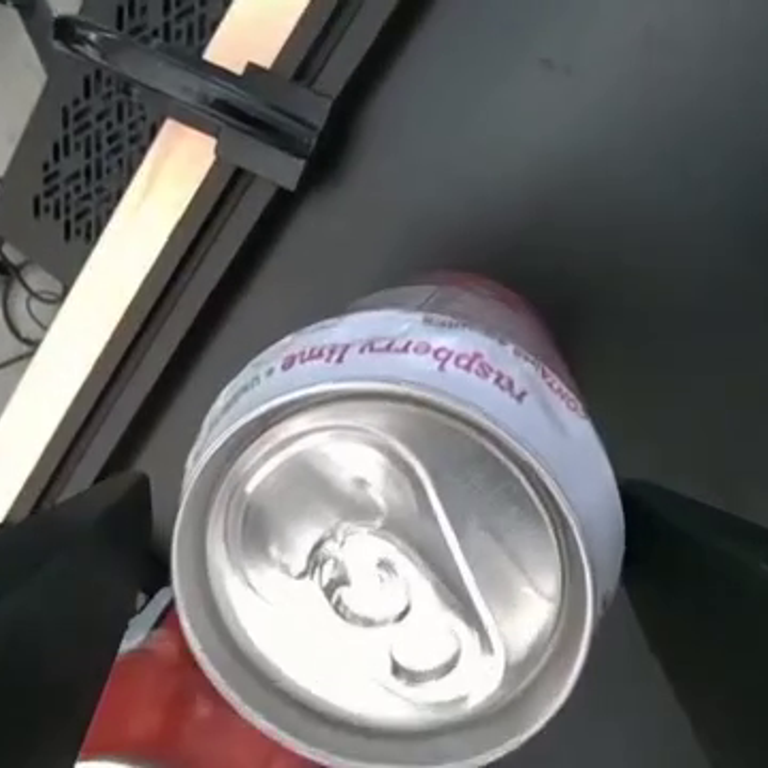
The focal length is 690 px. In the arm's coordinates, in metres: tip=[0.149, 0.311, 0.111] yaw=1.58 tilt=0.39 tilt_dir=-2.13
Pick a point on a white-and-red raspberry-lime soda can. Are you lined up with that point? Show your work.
White-and-red raspberry-lime soda can: at (385, 542)
Where the gripper would land: (386, 511)
Error right in the image: about 0.006 m
Error up in the image: about 0.004 m
Image right, in the arm's axes = (cos(yaw), sin(yaw)) = (cos(1.58), sin(1.58)) = (-0.009, 1.000)
Image up, in the arm's axes = (-sin(yaw), cos(yaw)) = (-1.000, -0.009)
Move = error right * image right + error up * image up = 0.006 * (-0.009, 1.000) + 0.004 * (-1.000, -0.009) = (-0.004, 0.006) m
Target = tip + move = (0.149, 0.311) + (-0.004, 0.006) = (0.145, 0.317) m
Length of the move = sqrt((-0.004)^2 + 0.006^2) = 0.007 m
Lined up (within 0.02 m)? 0.007 < 0.02, so yes
